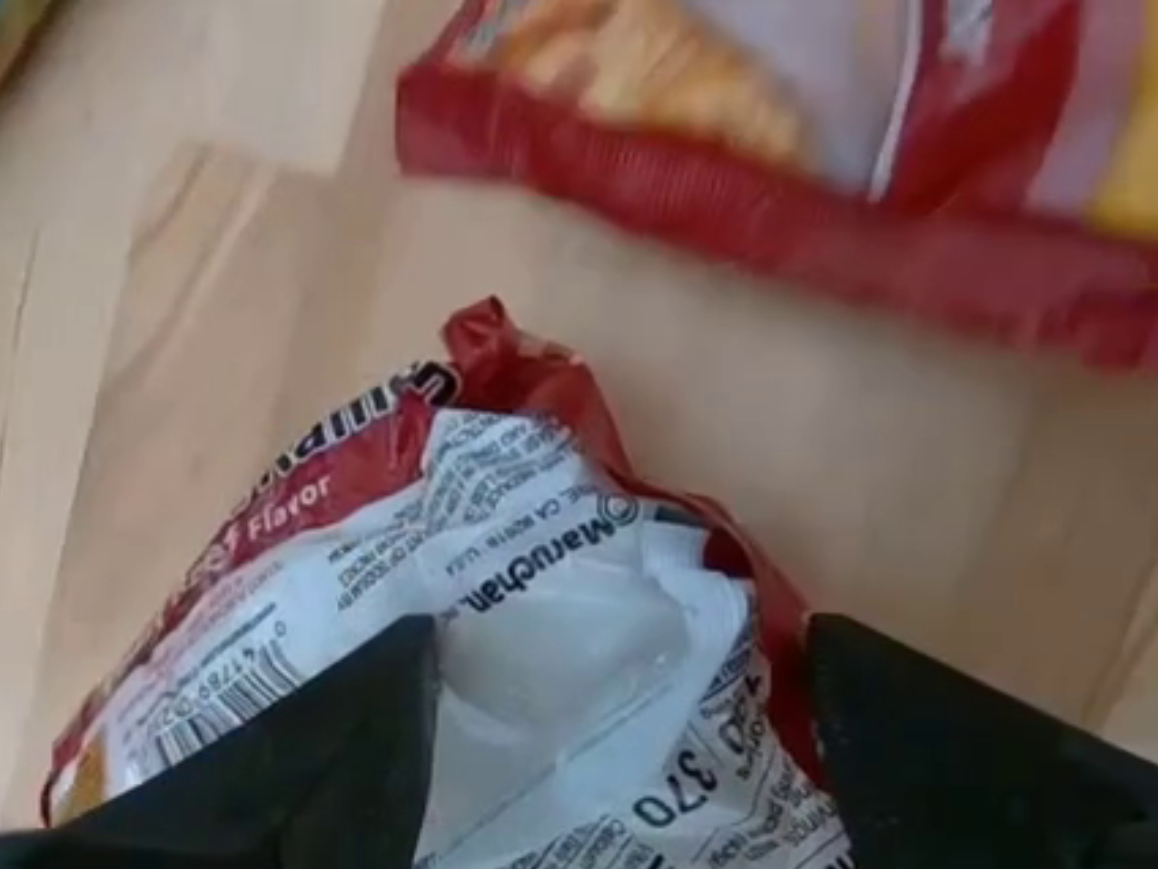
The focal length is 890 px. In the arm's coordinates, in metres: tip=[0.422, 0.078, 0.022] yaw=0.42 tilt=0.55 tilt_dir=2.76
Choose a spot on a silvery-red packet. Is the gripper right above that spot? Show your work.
Silvery-red packet: at (499, 679)
Where the gripper would land: (634, 645)
Gap right in the picture ≈ -0.012 m
Gap up in the picture ≈ -0.003 m
Picture right, in the arm's axes = (cos(yaw), sin(yaw)) = (cos(0.42), sin(0.42)) = (0.913, 0.408)
Picture up, in the arm's axes = (-sin(yaw), cos(yaw)) = (-0.408, 0.913)
Move = gap right × picture right + gap up × picture up = -0.012 × (0.913, 0.408) + (-0.003) × (-0.408, 0.913) = (-0.010, -0.008) m
Target = tip + move = (0.422, 0.078) + (-0.010, -0.008) = (0.412, 0.070) m
Length of the move = √((-0.010)² + (-0.008)²) = 0.013 m
Lined up (within 0.02 m)? 0.013 < 0.02, so yes
